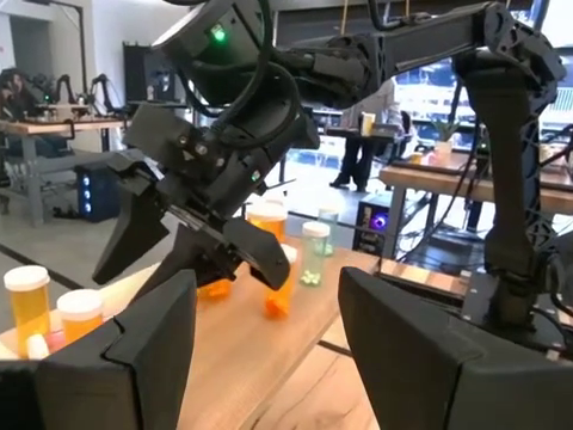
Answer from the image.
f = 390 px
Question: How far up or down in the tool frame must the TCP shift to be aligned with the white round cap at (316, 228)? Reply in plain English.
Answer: The TCP, moving up or down in the tool frame to center on the white round cap at (316, 228), needs to go 3.3in down.

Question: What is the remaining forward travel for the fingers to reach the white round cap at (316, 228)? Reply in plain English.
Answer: Measured along the approach axis, the fingertips are short of the white round cap at (316, 228) by 10.2in.

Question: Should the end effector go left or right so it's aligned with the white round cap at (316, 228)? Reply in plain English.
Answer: From the hand's current position, the white round cap at (316, 228) is to the right.

